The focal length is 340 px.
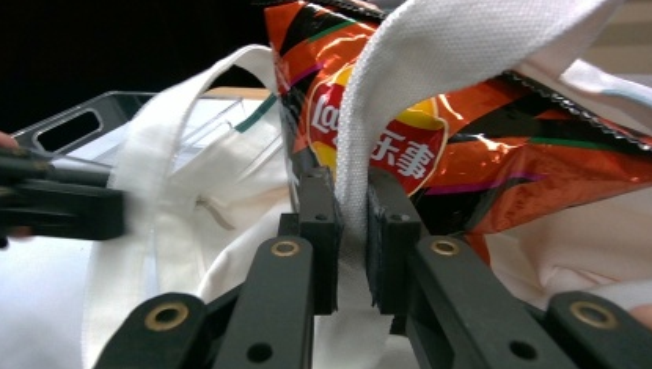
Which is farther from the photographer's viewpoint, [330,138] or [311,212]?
[330,138]

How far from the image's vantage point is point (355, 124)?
0.293 ft

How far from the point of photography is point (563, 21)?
3.10 inches

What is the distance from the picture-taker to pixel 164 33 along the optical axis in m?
1.390

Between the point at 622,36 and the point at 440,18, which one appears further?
the point at 622,36

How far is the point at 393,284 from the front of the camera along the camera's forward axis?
75mm

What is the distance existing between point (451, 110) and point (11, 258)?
17.50 inches

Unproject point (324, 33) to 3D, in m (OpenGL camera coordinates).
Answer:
(-0.001, 0.053, -0.121)

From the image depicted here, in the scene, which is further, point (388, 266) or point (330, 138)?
point (330, 138)

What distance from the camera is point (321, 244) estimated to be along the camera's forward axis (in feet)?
0.248

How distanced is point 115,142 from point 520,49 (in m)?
0.600

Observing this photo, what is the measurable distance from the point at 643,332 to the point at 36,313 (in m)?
0.373

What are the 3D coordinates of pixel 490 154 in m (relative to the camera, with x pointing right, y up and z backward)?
(0.057, 0.010, -0.117)

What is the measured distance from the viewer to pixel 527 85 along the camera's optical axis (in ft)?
0.361

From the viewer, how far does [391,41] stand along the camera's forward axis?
0.274 feet

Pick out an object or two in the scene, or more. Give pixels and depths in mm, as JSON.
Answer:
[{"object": "white bag strap", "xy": [352, 153], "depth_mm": 89}]

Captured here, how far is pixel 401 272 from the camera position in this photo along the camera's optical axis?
0.244 feet
